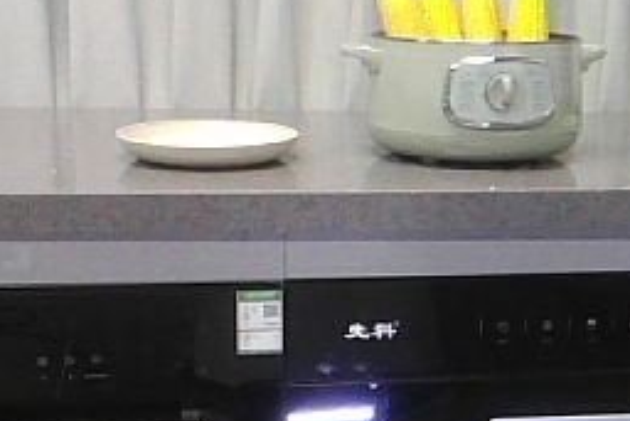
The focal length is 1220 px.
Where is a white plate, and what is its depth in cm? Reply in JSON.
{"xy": [166, 141], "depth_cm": 135.9}
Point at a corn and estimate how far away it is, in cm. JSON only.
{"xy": [483, 16], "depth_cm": 143.5}
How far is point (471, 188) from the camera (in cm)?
120.1
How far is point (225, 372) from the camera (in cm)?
119.7
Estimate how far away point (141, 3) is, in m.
1.729
